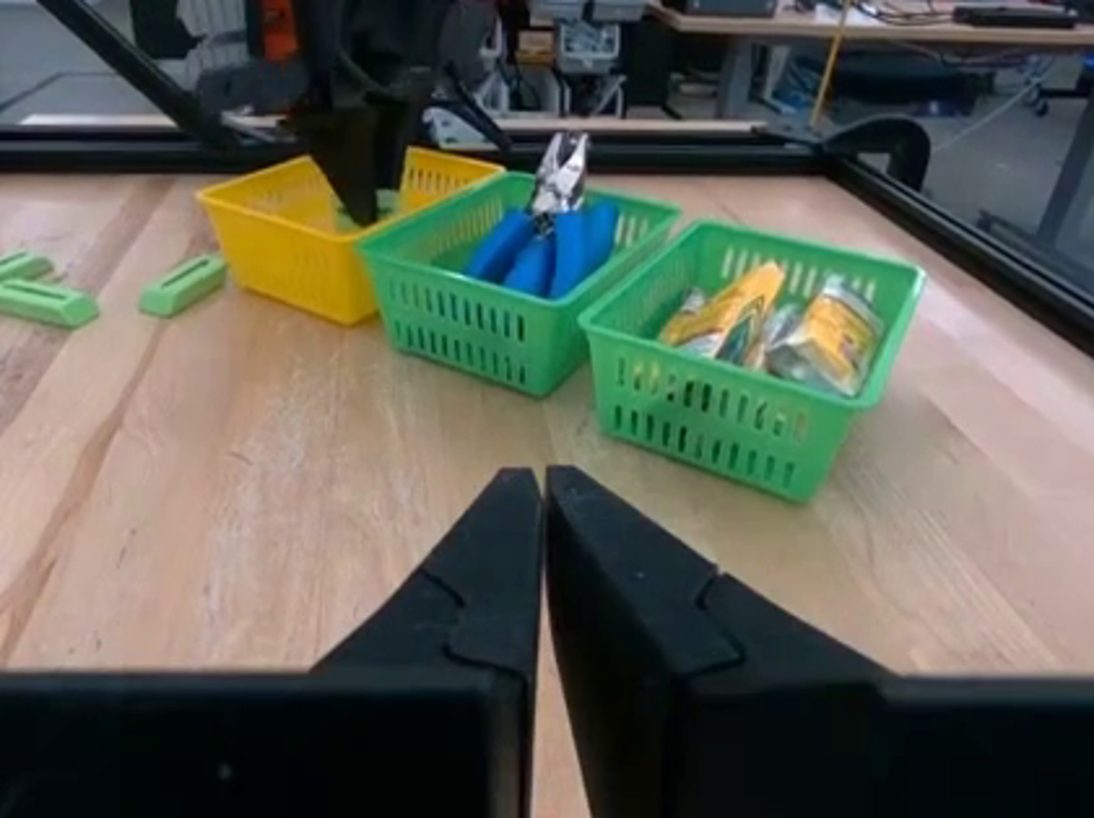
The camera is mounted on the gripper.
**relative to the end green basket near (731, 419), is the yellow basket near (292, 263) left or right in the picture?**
left

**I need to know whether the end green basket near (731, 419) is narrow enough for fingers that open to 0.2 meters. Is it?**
yes

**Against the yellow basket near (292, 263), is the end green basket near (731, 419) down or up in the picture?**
down

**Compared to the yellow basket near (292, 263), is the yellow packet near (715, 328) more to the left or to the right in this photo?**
right

